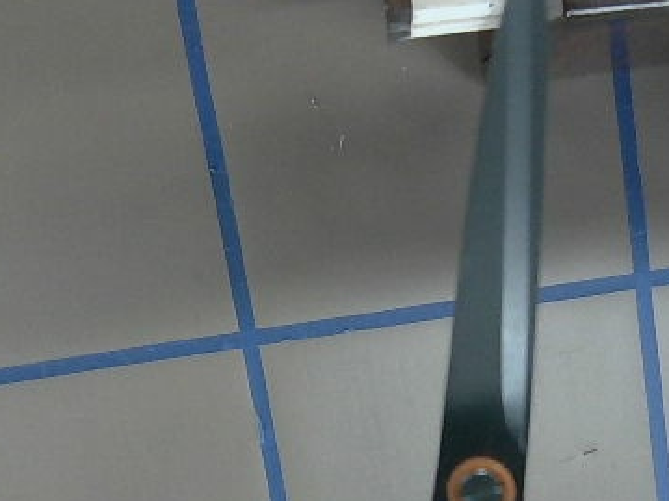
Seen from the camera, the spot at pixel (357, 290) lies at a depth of 508 millimeters.
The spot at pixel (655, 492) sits 509 millimeters from the camera.
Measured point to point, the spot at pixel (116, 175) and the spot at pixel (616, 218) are 292 millimeters apart.
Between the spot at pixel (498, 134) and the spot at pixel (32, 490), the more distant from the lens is the spot at pixel (32, 490).
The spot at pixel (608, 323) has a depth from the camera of 505 millimeters.
